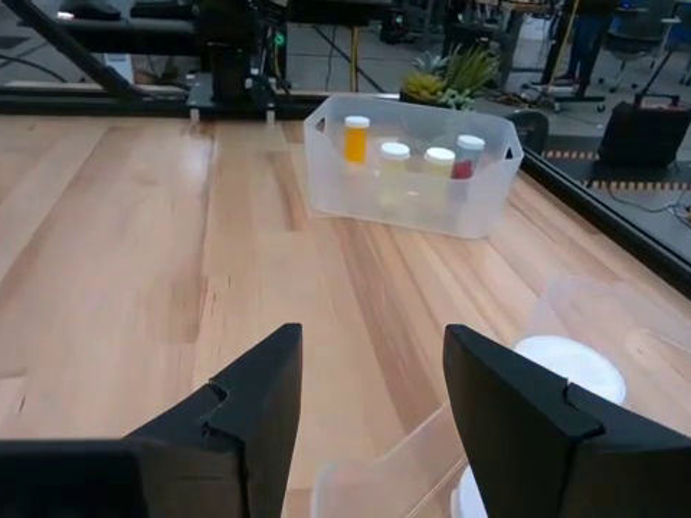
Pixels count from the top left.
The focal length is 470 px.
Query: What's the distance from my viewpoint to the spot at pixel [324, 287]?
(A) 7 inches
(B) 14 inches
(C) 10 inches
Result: (B) 14 inches
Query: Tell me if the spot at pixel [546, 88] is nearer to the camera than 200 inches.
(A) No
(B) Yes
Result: (B) Yes
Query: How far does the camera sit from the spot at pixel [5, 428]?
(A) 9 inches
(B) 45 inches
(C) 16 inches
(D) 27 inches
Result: (A) 9 inches
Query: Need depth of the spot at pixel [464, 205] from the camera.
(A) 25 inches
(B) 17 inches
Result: (B) 17 inches
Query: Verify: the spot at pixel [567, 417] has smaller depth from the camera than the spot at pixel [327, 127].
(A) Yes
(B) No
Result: (A) Yes
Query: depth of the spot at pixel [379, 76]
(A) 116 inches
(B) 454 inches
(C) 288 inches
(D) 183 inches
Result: (D) 183 inches
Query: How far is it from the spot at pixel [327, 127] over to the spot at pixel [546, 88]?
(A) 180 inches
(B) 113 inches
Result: (A) 180 inches
